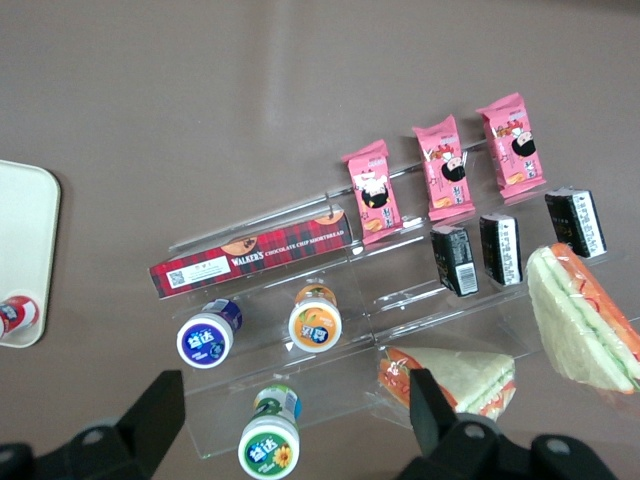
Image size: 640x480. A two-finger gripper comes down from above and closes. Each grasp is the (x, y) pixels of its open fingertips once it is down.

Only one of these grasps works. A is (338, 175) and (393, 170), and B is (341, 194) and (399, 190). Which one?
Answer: A

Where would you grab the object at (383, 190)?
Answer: [[336, 176], [398, 188]]

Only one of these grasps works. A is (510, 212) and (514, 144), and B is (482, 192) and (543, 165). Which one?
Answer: B

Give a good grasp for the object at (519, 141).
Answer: [[472, 157], [537, 145]]

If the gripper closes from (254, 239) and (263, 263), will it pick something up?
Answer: No

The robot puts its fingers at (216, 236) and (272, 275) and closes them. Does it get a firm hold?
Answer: Yes

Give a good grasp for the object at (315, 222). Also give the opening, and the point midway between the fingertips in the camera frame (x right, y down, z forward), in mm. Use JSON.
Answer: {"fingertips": [[247, 227], [263, 276]], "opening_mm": 64, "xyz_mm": [-84, 14, 473]}

